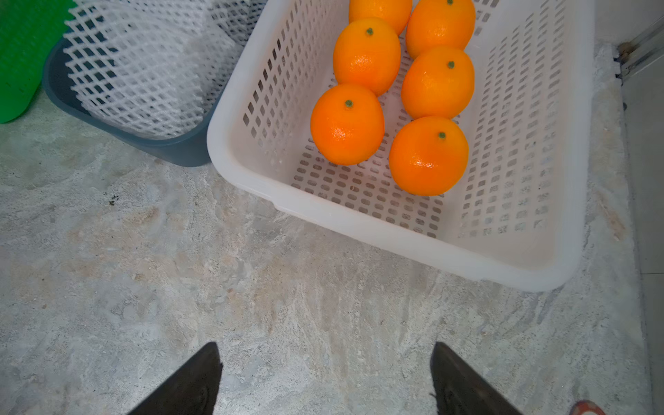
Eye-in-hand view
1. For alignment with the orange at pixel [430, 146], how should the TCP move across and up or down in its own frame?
100 millimetres right; 48 millimetres up
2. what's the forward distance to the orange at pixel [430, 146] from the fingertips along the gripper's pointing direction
Approx. 163 millimetres
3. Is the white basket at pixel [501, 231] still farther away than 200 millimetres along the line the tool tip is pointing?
No
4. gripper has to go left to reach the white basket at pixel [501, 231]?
No
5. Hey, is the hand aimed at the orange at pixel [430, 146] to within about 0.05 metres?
No
